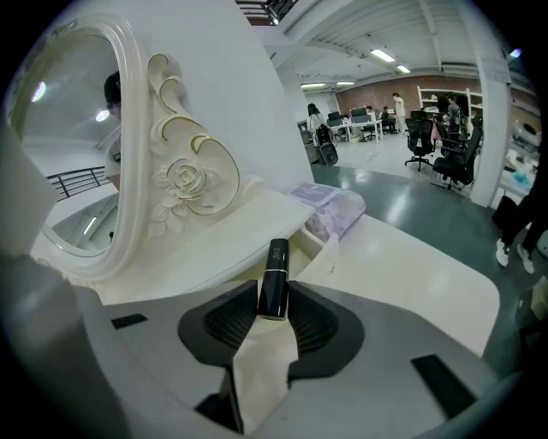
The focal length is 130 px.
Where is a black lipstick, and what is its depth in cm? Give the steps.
Position in the image: (276, 279)
Endpoints: (263, 276), (288, 280)
Size in the image = √((288 - 263)² + (280 - 276)²) = 25 px
Actual size ≈ 2.2 cm
Depth = focal length × actual size / size in the image = 130 × 2.2 / 25 = 11.4 cm
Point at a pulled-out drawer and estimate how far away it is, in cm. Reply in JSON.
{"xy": [336, 255], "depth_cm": 13.8}
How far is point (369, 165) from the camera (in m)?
2.334
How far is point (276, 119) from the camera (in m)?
0.249
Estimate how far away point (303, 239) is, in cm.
17.2
